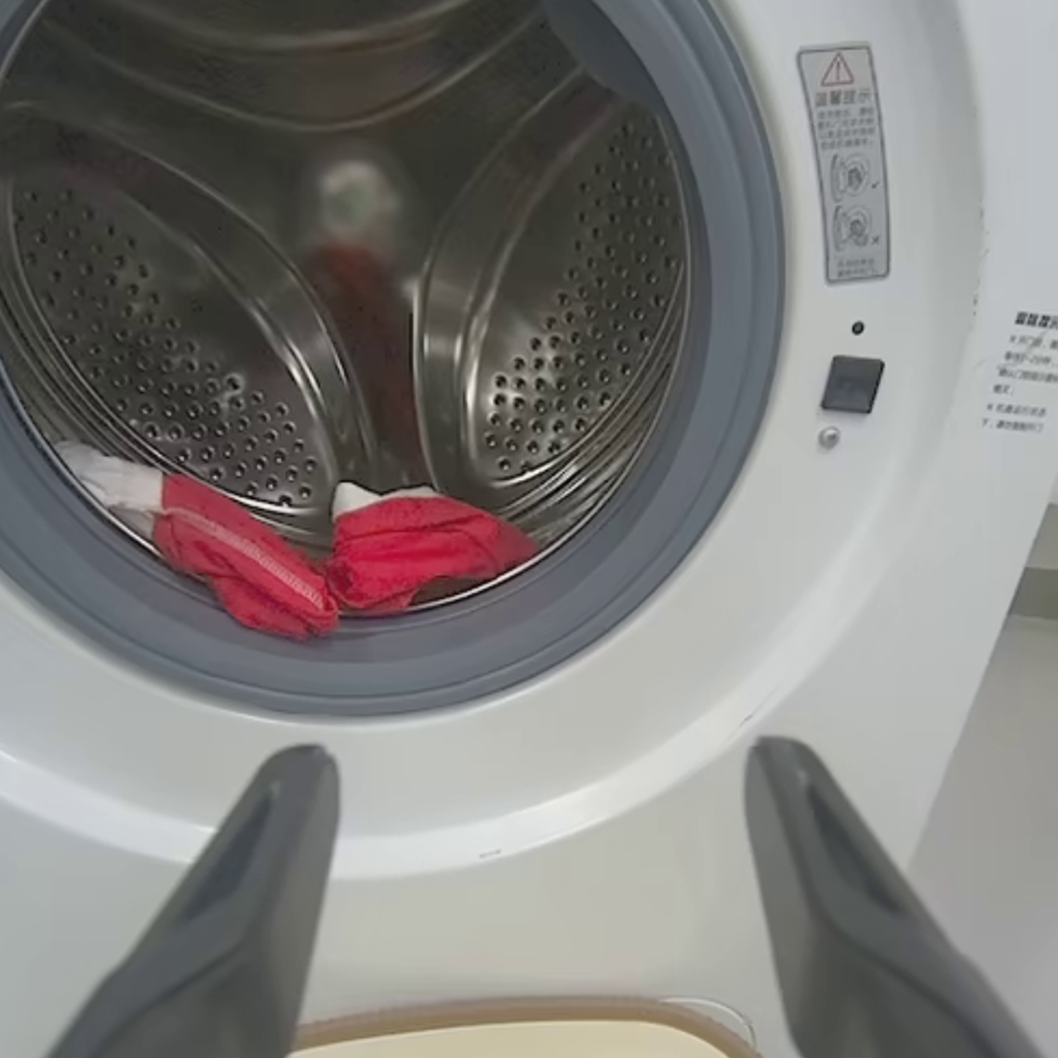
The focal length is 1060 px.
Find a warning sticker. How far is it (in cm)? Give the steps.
Pixel: (829, 65)
Edges: (834, 47), (865, 277)
Size in the image = sqrt((865 - 834)^2 + (277 - 47)^2) = 232 px
True size: about 7.9 cm
Depth = focal length * true size / size in the image = 1060 * 7.9 / 232 = 36.1 cm
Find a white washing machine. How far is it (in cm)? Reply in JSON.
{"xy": [550, 178], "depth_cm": 62.4}
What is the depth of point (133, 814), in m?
0.46
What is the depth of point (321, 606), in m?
0.47
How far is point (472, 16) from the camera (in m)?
0.56
